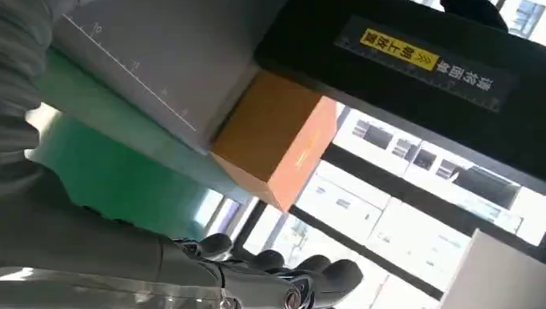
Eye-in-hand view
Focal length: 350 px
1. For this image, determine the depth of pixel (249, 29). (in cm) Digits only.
44.1
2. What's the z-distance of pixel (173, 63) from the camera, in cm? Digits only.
34.8
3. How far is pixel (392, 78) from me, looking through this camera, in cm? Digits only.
42.2
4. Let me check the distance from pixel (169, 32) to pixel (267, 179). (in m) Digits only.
0.246
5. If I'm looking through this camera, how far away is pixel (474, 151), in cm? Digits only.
38.5
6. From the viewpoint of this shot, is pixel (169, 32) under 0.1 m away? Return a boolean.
false
